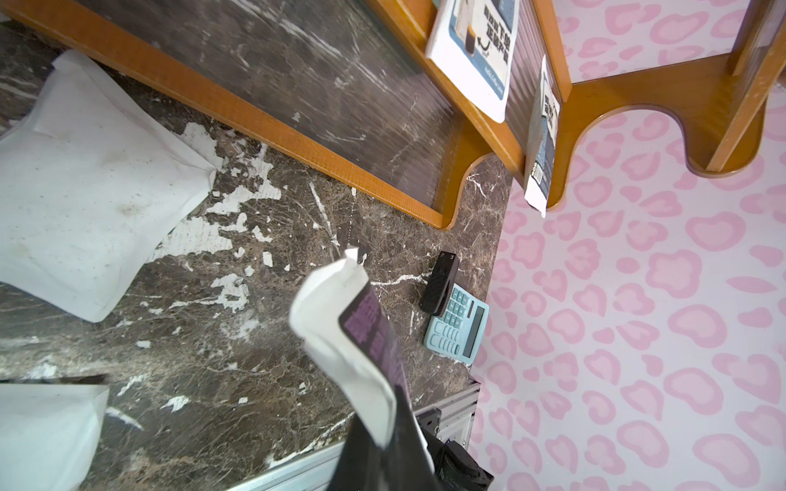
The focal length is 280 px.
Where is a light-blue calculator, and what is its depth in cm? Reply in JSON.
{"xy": [454, 334], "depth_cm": 52.0}
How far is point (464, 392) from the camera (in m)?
0.654
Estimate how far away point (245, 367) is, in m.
0.260
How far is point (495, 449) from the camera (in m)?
0.689
